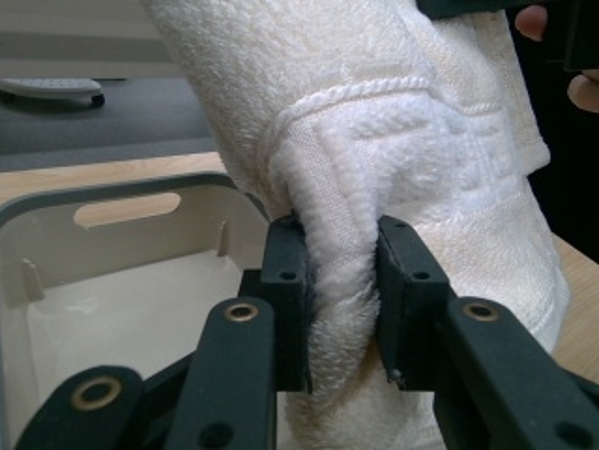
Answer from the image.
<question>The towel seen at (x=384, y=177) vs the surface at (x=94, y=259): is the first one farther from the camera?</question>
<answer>no</answer>
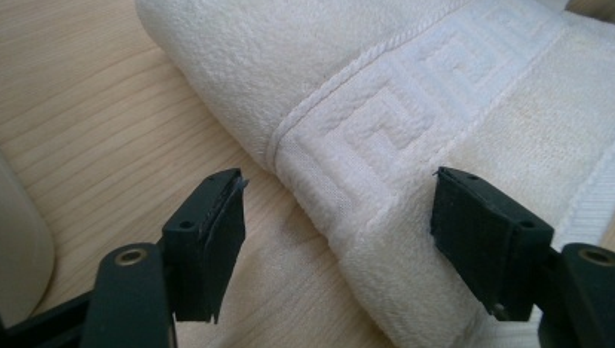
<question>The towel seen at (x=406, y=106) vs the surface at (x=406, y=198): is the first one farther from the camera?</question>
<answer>yes</answer>
